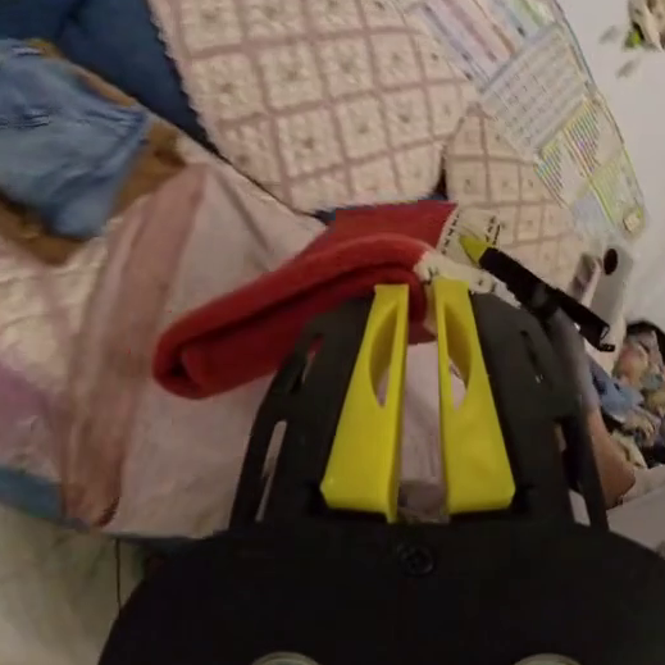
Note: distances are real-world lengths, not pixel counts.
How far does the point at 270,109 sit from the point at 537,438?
37.23 inches

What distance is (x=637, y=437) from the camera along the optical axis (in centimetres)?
134.4

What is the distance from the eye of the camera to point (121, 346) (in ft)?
1.240

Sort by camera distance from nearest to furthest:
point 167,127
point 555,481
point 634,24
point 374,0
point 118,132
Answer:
point 555,481
point 118,132
point 167,127
point 374,0
point 634,24

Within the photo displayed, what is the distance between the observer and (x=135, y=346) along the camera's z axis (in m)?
0.390

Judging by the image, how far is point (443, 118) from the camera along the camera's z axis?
1.003 metres

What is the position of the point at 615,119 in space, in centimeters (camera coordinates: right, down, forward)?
(157.9, -120.7, 138.1)

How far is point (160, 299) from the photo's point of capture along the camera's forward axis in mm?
450

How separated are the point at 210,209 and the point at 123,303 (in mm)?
321

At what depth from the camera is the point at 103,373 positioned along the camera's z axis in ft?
1.152

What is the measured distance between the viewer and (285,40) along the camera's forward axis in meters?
0.732

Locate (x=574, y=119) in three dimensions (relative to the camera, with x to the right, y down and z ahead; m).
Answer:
(1.237, -1.115, 1.379)

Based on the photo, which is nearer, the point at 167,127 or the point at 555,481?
the point at 555,481

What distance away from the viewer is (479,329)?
9.4 cm

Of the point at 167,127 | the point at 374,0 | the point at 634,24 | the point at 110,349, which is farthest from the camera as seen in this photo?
the point at 634,24

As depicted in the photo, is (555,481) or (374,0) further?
(374,0)

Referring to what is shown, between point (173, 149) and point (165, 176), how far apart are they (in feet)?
0.297

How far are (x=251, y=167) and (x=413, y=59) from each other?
1.937 feet

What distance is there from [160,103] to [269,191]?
0.363 m

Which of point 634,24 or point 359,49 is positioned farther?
point 634,24

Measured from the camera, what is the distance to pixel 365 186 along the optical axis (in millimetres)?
982

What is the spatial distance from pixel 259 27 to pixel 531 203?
1.203 m

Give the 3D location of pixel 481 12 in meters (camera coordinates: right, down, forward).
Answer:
(0.541, -1.322, 1.017)
